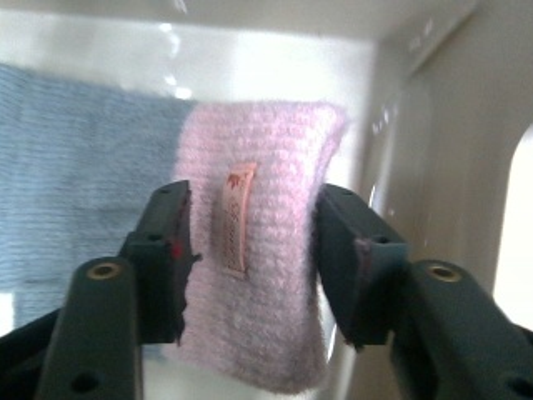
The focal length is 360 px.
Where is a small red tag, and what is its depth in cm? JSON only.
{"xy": [237, 187], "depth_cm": 9.7}
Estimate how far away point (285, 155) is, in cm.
9.3
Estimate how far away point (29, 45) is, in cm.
17.1
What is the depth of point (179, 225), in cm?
8.5
